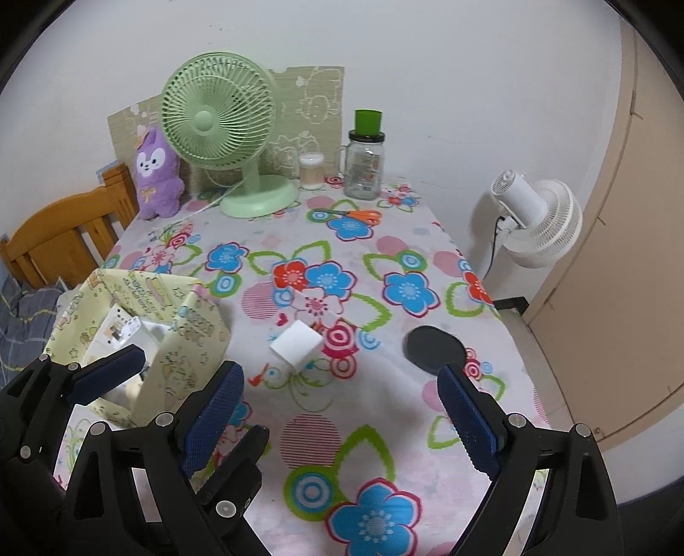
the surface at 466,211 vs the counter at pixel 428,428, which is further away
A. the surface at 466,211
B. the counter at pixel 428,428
A
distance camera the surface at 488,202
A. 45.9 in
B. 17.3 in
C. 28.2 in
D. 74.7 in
C
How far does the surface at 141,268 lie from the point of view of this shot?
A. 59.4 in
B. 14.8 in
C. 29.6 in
B
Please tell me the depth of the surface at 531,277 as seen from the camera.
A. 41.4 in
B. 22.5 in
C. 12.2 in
A
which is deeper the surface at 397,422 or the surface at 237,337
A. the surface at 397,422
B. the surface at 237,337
B
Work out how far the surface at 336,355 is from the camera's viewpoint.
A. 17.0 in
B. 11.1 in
B
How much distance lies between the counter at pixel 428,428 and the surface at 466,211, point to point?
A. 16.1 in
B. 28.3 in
B
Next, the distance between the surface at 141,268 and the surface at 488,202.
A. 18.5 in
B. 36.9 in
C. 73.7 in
B
